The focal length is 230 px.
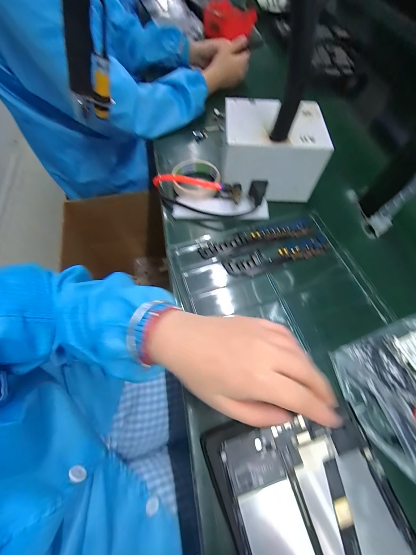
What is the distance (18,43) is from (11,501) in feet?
2.06

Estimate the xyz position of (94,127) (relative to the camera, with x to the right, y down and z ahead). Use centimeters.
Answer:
(-25.3, -33.4, 52.1)

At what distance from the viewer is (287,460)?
228 mm

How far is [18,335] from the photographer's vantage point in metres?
0.21

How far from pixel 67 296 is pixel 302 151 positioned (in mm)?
355

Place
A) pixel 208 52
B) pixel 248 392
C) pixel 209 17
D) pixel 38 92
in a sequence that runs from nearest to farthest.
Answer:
pixel 248 392 < pixel 38 92 < pixel 208 52 < pixel 209 17

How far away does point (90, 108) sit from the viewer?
1.057ft

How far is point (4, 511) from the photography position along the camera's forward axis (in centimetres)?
18.9

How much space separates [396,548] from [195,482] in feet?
0.61

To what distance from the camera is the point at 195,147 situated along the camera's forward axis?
49.6 centimetres

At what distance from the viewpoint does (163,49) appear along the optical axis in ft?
1.79

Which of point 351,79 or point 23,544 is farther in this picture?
point 351,79

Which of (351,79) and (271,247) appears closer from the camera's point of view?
(271,247)

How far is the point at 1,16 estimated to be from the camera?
1.175 feet

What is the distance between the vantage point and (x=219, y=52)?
19.60 inches

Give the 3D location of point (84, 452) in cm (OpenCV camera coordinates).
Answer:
(-15.1, 21.3, 28.6)

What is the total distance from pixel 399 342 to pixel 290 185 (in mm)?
273

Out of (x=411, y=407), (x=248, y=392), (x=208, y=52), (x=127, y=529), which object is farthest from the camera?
(x=208, y=52)

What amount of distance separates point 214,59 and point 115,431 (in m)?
0.75

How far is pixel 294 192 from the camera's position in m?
0.40

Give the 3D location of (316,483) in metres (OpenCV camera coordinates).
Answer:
(0.118, 0.224, 0.255)

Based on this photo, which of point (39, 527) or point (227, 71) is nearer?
point (39, 527)
